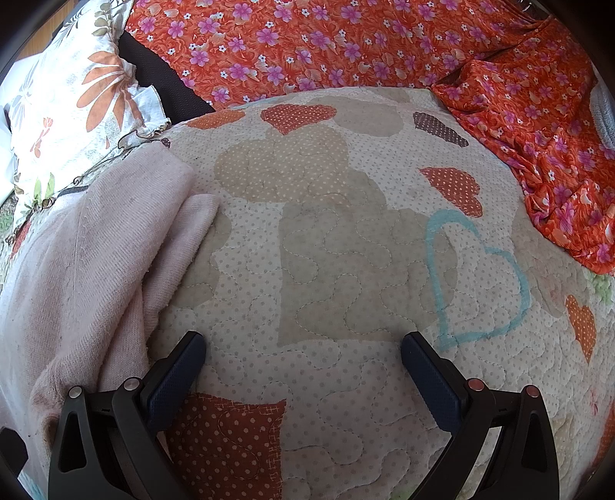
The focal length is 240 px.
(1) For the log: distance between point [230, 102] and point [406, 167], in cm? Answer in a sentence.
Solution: A straight line from point [230, 102] to point [406, 167] would be 32.5 cm long.
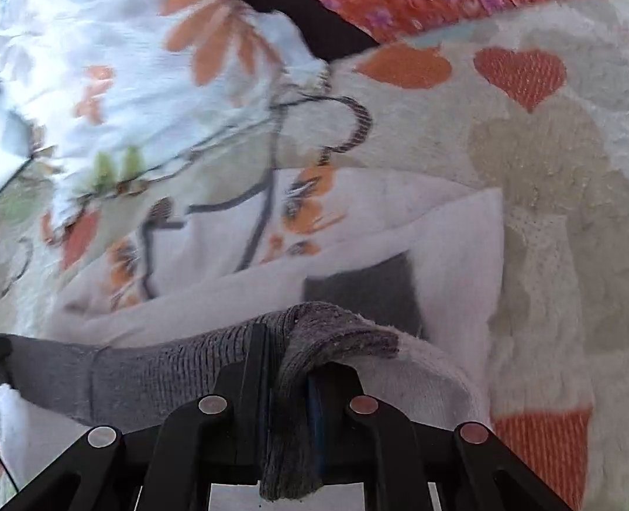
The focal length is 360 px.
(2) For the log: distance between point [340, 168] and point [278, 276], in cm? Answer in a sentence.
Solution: A straight line from point [340, 168] to point [278, 276] would be 9.5 cm long.
